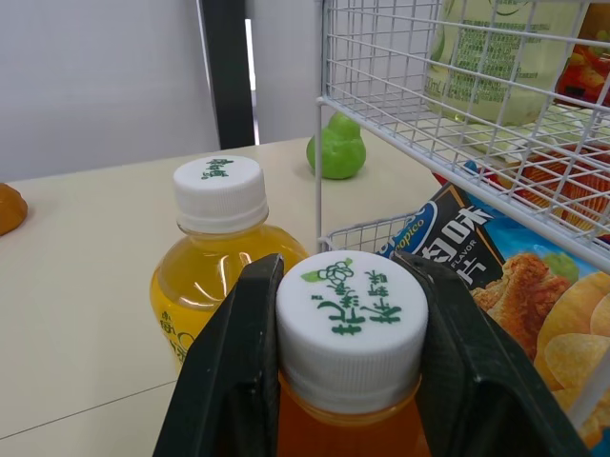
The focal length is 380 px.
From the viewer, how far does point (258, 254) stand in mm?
125

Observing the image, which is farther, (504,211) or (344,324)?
(504,211)

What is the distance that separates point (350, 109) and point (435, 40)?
0.050m

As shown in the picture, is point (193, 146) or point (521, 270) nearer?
point (521, 270)

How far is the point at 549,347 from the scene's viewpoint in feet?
0.490

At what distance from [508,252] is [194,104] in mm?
618

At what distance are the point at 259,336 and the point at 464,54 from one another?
16.9cm

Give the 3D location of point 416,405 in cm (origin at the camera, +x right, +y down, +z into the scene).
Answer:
(2.3, 3.6, 7.6)

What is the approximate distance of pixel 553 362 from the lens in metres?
0.147

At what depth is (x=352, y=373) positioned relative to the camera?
6.4 centimetres

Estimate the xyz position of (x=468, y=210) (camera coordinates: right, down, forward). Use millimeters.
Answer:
(88, -10, 200)

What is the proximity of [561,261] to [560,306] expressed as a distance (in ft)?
0.065

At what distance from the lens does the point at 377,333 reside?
66 millimetres

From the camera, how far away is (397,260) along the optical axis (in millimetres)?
96

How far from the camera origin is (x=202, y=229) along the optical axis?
11.6 centimetres

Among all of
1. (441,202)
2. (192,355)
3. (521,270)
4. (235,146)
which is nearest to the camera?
(192,355)

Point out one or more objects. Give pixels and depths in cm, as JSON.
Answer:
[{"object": "yellow drink bottle", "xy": [221, 239], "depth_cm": 11.8}, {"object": "green toy", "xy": [335, 151], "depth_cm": 44.2}]

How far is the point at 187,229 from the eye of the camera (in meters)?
0.119
